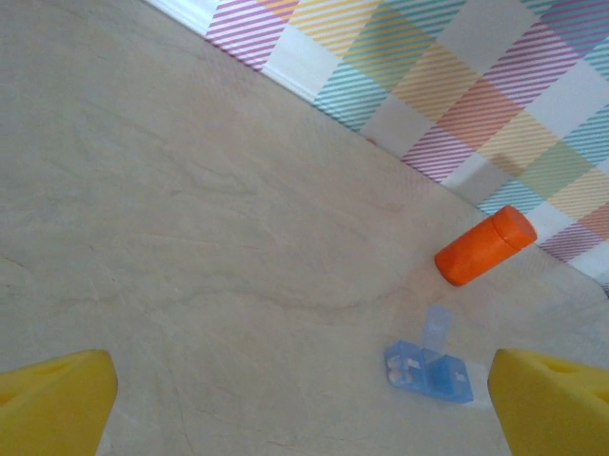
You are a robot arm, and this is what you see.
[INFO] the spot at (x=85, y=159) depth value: 29.5 cm.
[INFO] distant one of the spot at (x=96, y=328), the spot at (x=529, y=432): The spot at (x=96, y=328).
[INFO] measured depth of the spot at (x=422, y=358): 33.4 cm.
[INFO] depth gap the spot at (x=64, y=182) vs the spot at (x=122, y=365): 4.9 cm.
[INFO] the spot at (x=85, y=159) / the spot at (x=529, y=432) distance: 32.4 cm.
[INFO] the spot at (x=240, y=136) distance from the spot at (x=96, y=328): 26.1 cm.
